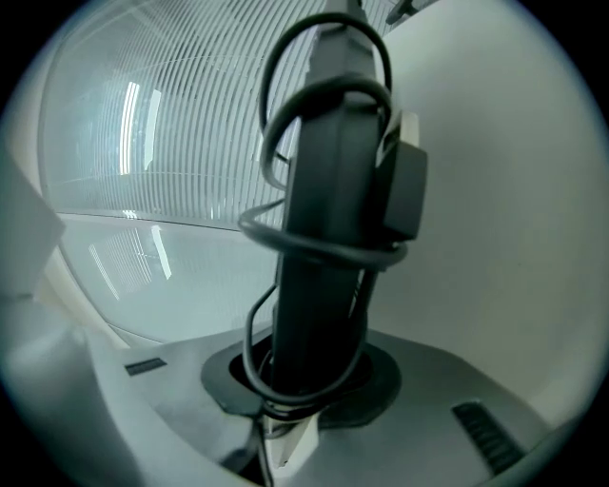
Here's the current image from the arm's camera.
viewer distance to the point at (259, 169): 0.349 metres
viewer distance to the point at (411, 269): 0.376 metres
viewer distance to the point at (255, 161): 0.336 metres
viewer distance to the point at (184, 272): 0.471 metres
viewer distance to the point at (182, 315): 0.596 metres
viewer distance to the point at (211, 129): 0.270 metres
